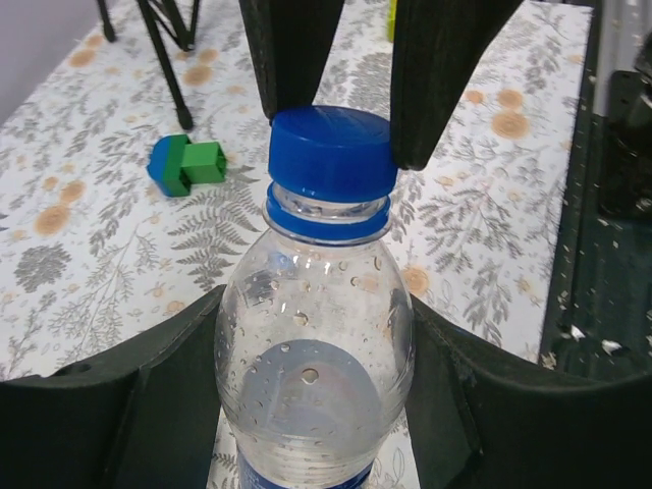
### Would you say the point at (498, 211) sits under 900mm away from the camera?
yes

### The point at (59, 278) or the point at (43, 398): which one is nearer the camera? Tell me briefly.
The nearer one is the point at (43, 398).

### Please report the distance between the lens and the point at (368, 446). Tell me briefly.
Around 109mm.

### Report the depth value at the point at (490, 332). Tell me briefly.
It's roughly 342mm from the lens.

